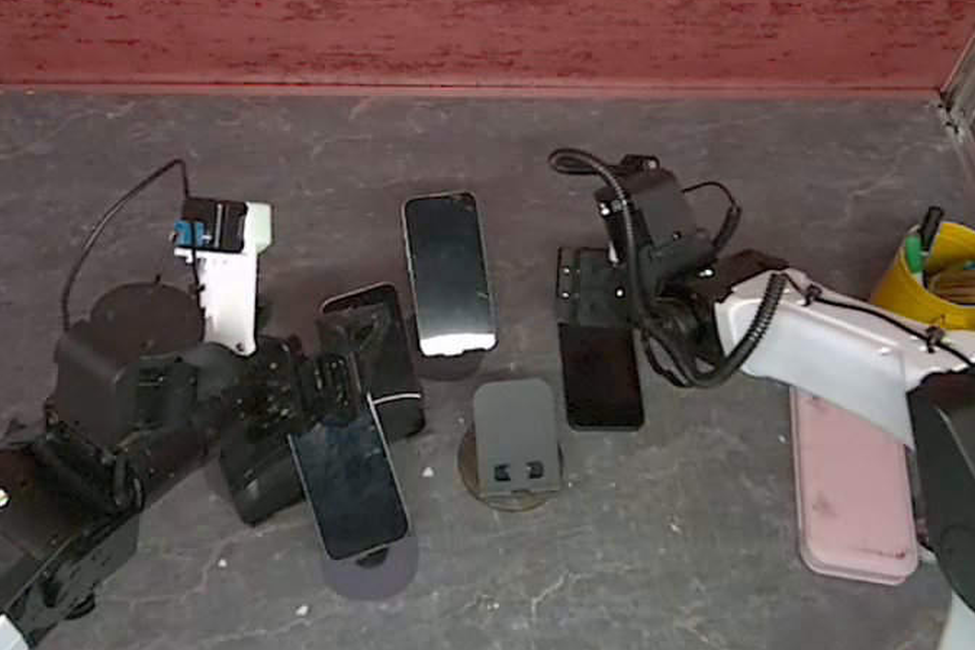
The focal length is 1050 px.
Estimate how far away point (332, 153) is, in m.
1.18
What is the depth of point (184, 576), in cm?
87.9
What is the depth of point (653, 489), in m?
0.94
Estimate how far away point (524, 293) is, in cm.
106.4
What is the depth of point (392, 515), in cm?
82.8
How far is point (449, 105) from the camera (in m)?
1.23
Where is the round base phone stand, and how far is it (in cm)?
(379, 572), 87.9 cm
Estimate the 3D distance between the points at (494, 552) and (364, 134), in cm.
50.0
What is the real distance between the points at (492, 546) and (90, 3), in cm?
72.0
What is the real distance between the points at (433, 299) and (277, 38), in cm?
41.3
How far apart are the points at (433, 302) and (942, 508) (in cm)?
49.8
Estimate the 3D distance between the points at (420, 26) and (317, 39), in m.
0.12
